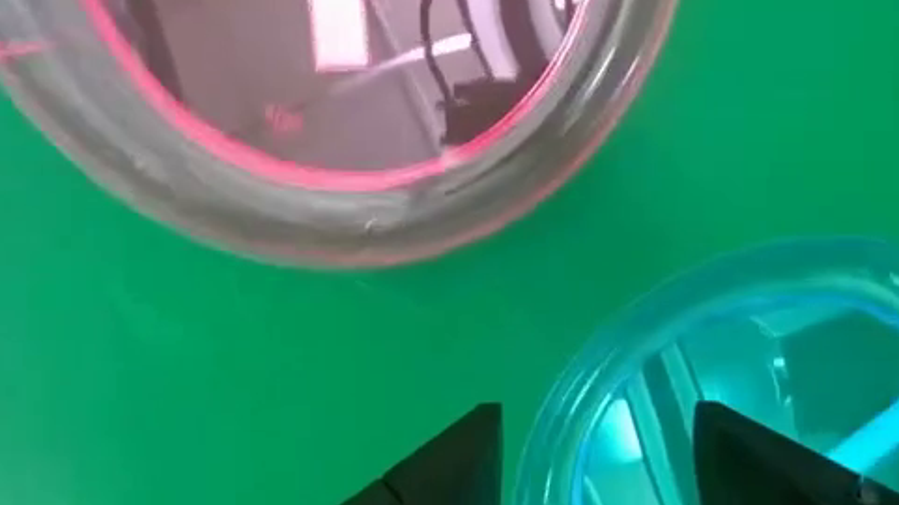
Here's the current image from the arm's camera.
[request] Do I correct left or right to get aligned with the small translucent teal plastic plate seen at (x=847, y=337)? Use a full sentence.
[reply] For alignment with the small translucent teal plastic plate, the direction of travel is right.
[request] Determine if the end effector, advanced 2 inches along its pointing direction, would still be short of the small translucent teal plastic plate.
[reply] Yes
